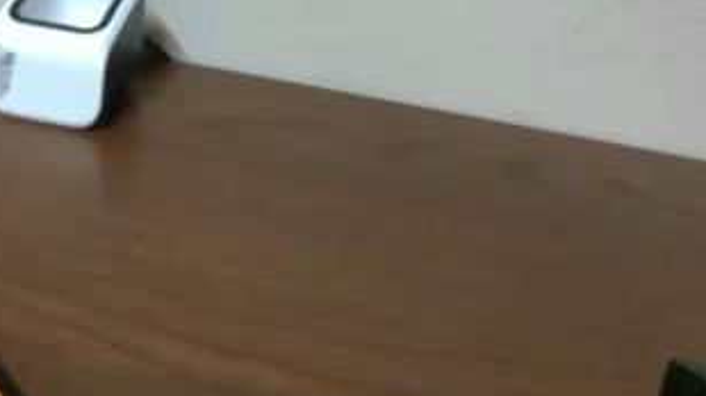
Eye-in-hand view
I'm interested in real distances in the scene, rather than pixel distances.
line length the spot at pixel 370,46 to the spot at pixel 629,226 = 23.7cm
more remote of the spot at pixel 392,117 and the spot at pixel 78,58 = the spot at pixel 392,117
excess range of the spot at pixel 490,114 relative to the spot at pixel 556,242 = 14.7cm
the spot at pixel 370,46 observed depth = 59.9cm
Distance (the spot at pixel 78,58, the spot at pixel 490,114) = 33.0cm
